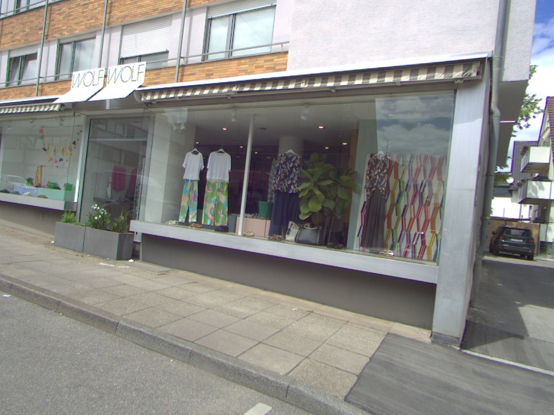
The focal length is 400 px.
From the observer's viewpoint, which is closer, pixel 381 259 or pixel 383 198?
pixel 381 259

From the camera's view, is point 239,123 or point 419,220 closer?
point 419,220

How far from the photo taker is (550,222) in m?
28.8

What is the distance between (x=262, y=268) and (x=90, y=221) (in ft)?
12.5

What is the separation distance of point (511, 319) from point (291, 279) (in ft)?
11.7

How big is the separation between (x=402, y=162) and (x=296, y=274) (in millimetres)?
2427

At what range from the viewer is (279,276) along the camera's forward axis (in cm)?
639

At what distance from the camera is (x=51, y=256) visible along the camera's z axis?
7.00 m

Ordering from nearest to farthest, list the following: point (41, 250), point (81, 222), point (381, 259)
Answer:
point (381, 259) → point (41, 250) → point (81, 222)

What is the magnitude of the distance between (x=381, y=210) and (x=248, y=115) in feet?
9.70

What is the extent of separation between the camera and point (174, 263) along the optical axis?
7396mm

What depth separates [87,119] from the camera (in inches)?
350

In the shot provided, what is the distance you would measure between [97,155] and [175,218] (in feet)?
8.63

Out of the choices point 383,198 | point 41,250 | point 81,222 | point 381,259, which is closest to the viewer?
point 381,259

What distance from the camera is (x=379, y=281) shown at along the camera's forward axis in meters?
5.70

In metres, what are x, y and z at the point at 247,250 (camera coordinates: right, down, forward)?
(-0.48, 0.67, 6.34)

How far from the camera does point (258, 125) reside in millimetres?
8011

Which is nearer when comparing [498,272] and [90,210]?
[90,210]

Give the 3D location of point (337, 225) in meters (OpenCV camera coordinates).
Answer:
(1.23, 0.35, 8.37)

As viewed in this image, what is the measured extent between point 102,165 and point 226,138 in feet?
10.1

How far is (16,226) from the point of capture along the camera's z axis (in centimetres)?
990

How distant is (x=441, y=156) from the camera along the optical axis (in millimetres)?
6366

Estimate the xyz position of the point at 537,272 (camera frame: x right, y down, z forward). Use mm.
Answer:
(9289, 2246, 15247)
